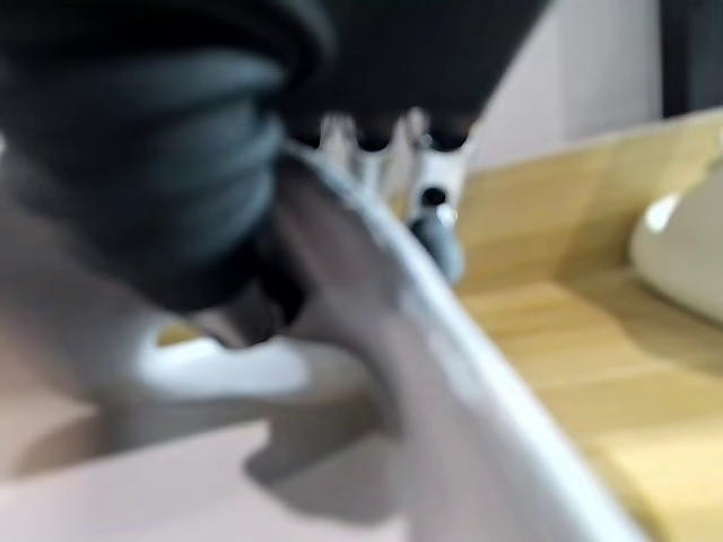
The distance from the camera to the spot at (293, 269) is 10.0 centimetres.
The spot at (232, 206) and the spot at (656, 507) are 15.3 centimetres apart.
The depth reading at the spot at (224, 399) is 13.4 centimetres.
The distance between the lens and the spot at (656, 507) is 11.1 centimetres.
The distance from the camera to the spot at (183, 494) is 11.3 centimetres.
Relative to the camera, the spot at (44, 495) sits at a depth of 11.8 centimetres.
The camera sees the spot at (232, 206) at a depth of 6.8 centimetres.
